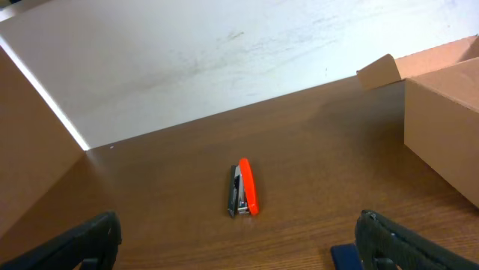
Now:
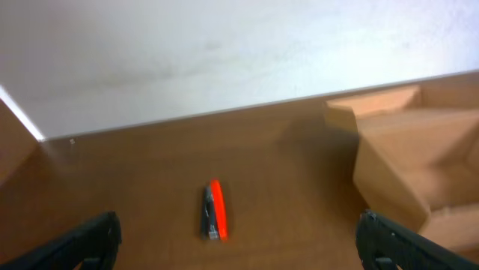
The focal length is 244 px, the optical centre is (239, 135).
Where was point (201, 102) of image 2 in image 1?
[230, 96]
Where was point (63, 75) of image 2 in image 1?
[103, 83]
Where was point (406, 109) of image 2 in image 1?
[462, 60]
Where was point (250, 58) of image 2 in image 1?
[274, 44]
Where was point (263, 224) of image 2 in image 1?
[299, 196]
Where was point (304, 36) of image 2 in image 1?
[328, 12]
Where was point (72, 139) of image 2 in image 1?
[112, 145]
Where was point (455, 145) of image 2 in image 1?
out of view
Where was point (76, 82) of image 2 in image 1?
[114, 89]
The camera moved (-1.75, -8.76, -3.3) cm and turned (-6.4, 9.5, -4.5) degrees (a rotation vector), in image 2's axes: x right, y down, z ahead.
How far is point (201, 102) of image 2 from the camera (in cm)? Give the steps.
Same point in image 1: (230, 96)
Lens distortion: small
Corrected for the turn = (230, 96) rotated by (6.4, -9.5, 4.5) degrees = (192, 64)
Disparity in y = 64 - 102 = -38 px
Pixels from centre = 64 - 135 = -71 px
Depth = (focal length * move down - pixels from centre * move ahead) / disparity = (244 * (-8.76) - (-71) * (-3.3)) / (-38) = (-2137.44 - 234.3) / (-38) = -2371.74 / (-38) = 62.4 cm
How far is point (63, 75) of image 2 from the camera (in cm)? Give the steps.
Same point in image 1: (103, 83)
Lens distortion: small
Corrected for the turn = (103, 83) rotated by (6.4, -9.5, 4.5) degrees = (44, 31)
Disparity in y = 31 - 75 = -44 px
Pixels from centre = 31 - 135 = -104 px
Depth = (focal length * move down - pixels from centre * move ahead) / disparity = (244 * (-8.76) - (-104) * (-3.3)) / (-44) = (-2137.44 - 343.2) / (-44) = -2480.64 / (-44) = 56.4 cm
